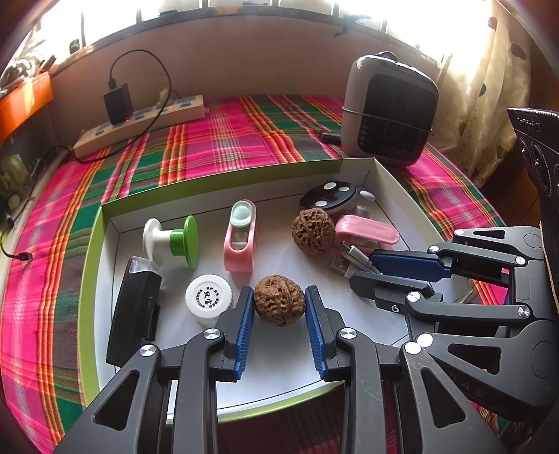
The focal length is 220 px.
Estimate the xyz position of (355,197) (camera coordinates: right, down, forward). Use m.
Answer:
(0.059, -0.031, 0.157)

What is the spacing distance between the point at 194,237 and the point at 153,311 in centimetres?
5.3

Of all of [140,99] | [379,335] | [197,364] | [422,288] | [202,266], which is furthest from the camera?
[140,99]

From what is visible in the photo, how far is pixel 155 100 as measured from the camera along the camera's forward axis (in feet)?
1.060

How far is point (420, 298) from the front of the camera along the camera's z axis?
8.6 cm

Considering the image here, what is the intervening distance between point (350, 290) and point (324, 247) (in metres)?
0.035

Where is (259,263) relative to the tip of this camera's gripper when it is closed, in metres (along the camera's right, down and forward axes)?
(-0.013, -0.017, 0.014)

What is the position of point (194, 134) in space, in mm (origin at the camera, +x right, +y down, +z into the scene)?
(-117, -142, 258)

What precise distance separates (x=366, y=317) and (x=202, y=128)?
1.006 feet

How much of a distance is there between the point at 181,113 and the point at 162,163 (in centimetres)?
13.1

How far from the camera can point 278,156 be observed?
22.9 centimetres

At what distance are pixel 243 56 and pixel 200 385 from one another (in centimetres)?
49.5

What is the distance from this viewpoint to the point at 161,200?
142 mm

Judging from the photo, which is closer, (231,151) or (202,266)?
(202,266)

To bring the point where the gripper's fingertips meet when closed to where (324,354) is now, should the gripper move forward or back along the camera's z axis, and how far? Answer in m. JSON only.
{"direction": "back", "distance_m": 0.059}

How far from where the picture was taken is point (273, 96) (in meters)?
0.389

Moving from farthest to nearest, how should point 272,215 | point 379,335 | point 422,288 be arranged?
point 272,215 → point 379,335 → point 422,288

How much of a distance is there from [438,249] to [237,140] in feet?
0.811

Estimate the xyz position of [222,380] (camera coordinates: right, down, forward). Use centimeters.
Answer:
(-2.1, 5.3, 6.6)

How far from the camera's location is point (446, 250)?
10.4 centimetres

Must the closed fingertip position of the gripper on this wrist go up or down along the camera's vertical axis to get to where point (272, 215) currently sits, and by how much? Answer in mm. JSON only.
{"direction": "up", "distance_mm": 52}

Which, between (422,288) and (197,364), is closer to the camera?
(197,364)

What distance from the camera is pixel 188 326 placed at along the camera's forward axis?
113 millimetres

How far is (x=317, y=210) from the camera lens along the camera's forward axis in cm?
13.9

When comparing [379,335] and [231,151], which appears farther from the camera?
[231,151]

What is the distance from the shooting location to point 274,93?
403 millimetres

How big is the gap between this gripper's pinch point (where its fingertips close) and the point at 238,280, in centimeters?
2.7
